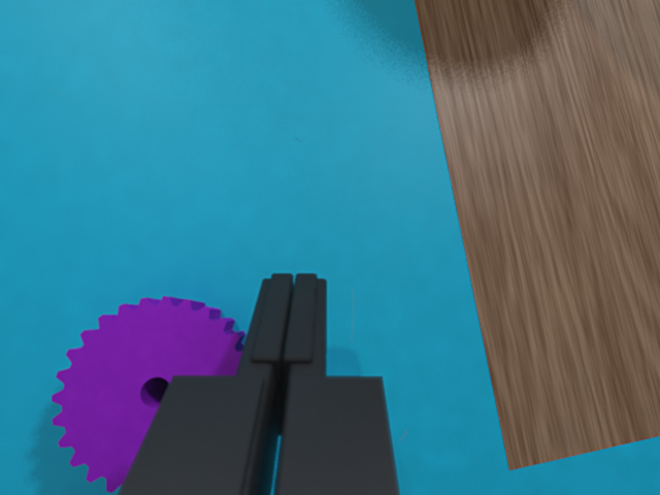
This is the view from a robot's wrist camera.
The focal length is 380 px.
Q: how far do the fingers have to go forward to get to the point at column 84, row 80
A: Roughly 0.055 m.
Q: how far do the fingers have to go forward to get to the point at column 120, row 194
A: Roughly 0.031 m.
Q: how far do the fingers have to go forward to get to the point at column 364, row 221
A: Roughly 0.036 m.
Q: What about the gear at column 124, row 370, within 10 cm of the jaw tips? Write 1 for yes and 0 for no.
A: 1
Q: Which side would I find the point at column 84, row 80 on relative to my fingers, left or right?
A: I'd say left.
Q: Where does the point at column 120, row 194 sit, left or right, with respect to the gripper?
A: Left, that's it.
